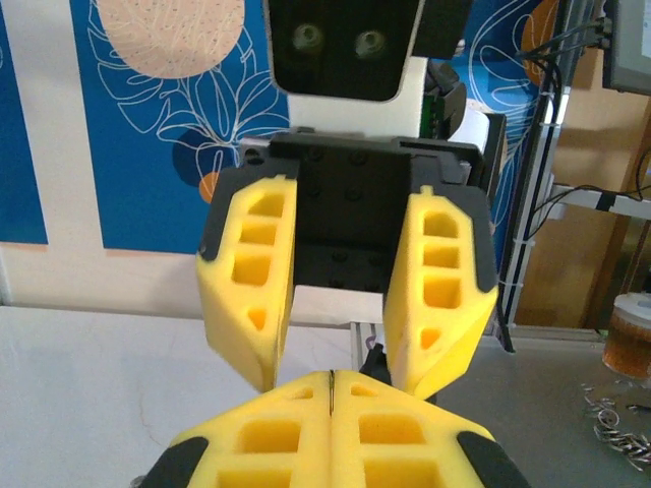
**Next: point 591,284 or point 136,339, which is closer to the camera?
1) point 591,284
2) point 136,339**
2) point 136,339

**Which is nearest the camera out of point 436,313 and point 466,216?
1) point 436,313
2) point 466,216**
1) point 436,313

**From the camera, how far is point 464,436?
1) 3.5 cm
2) 11.3 cm
3) 6.3 cm
4) 20.5 cm**
3) 6.3 cm

